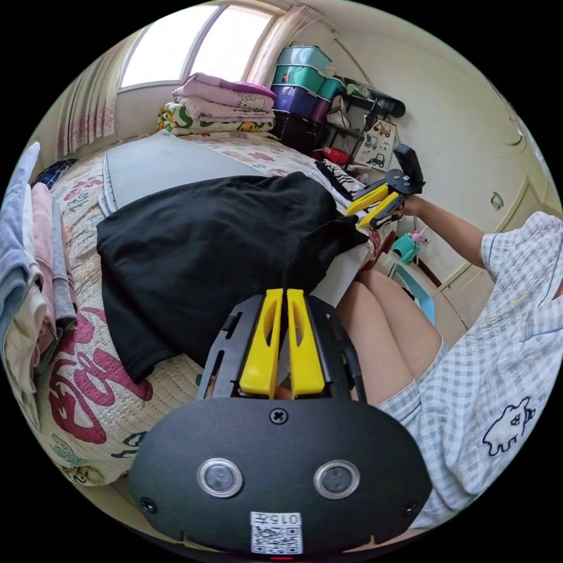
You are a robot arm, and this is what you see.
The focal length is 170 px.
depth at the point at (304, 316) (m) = 0.096
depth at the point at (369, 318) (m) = 0.300
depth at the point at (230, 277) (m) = 0.204
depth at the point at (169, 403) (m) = 0.130
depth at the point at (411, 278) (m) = 0.899
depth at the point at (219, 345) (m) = 0.076
